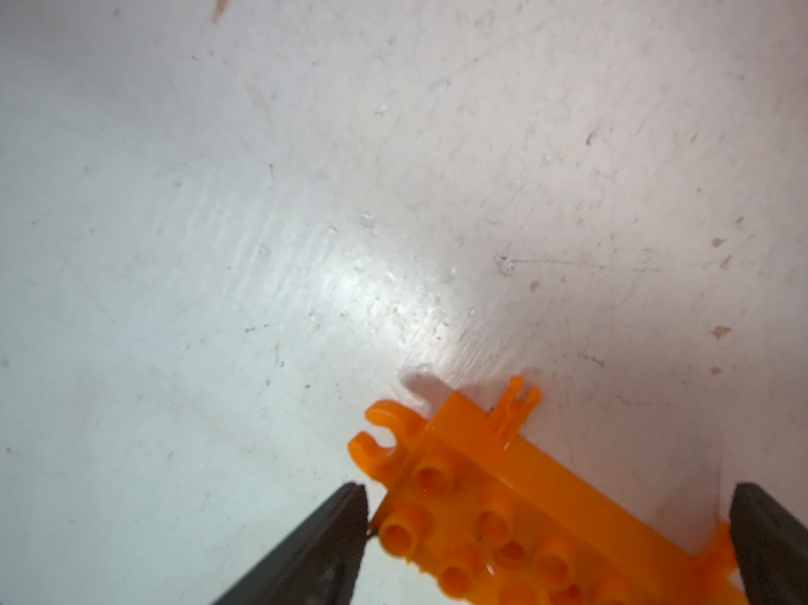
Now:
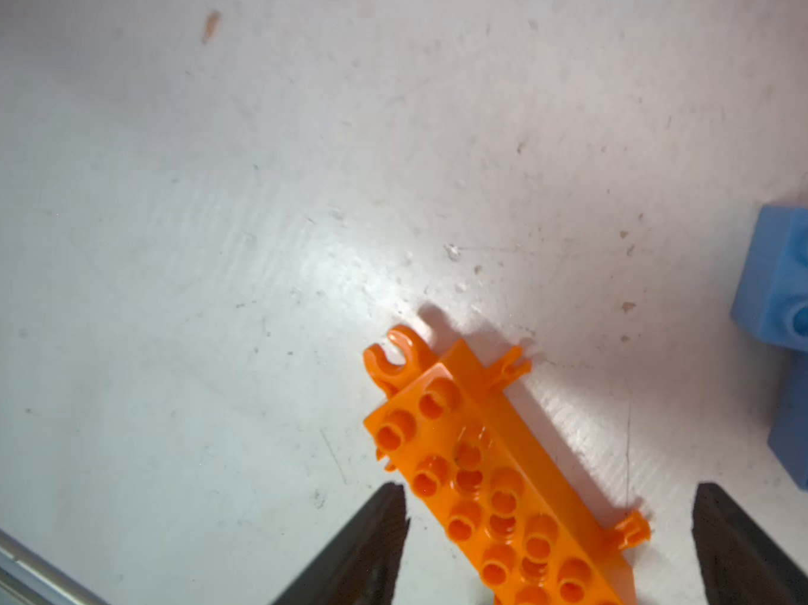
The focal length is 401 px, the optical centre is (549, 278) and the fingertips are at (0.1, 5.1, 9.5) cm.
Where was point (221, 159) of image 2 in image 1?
[232, 158]
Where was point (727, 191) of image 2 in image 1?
out of view
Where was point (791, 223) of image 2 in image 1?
out of view
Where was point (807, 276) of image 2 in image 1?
out of view
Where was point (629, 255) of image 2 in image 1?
[723, 268]
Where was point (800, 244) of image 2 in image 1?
out of view
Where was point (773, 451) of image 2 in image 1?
out of view
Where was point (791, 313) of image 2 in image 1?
out of view
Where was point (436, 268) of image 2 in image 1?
[484, 285]
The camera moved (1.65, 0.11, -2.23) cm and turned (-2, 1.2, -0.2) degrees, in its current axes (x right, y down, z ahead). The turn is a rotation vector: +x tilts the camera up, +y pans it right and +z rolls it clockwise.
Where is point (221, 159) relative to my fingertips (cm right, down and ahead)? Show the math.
Same point in image 1: (232, 158)
Lens distortion: small
With the camera's turn undone = (232, 158) rotated by (2, -1.2, 0.2) degrees = (215, 139)
Disparity in y = 139 - 159 = -20 px
Pixels from centre = 139 - 278 = -139 px
Depth = (focal length * move down - pixels from centre * move ahead) / disparity = (401 * 0.11 - (-139) * (-2.23)) / (-20) = (44.11 - 309.97) / (-20) = -265.86 / (-20) = 13.3 cm
Right of the camera: about -10.9 cm
Down from the camera: about -3.7 cm
From the fingertips = (right, down, depth) - fingertips = (-10.9, -3.7, 13.3) - (0.1, 5.1, 9.5) = (-11.0, -8.8, 3.8) cm
Between the fingers? no
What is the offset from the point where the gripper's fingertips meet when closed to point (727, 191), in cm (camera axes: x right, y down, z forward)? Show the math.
Same point in image 1: out of view, so can't triangulate
Depth by eye: about 11.6 cm
Right of the camera = (x - centre x) * depth / focal length = (727 - 549) * 11.6 / 401 = 5.1 cm
Down from the camera = (y - centre y) * depth / focal length = (191 - 278) * 11.6 / 401 = -2.5 cm
From the fingertips = (right, down, depth) - fingertips = (5.1, -2.5, 11.6) - (0.1, 5.1, 9.5) = (5.0, -7.6, 2.1) cm
Between the fingers? no
